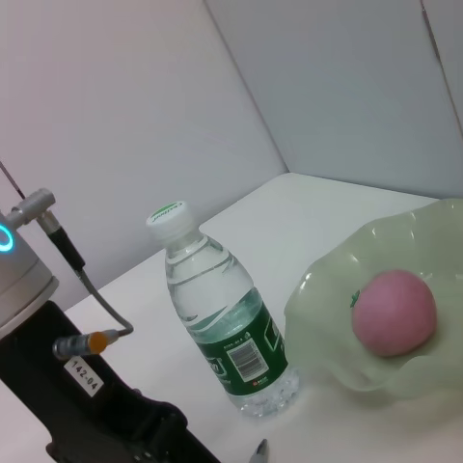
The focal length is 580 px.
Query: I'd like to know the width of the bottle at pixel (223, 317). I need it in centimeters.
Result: 5.8 cm
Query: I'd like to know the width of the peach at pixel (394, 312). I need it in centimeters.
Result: 6.6 cm
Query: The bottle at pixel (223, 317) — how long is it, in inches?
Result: 7.1 in
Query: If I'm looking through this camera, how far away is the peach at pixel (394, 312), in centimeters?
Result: 42.7 cm
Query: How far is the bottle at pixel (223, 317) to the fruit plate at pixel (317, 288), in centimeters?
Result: 11.1 cm
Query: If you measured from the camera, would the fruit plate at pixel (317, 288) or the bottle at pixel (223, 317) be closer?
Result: the bottle
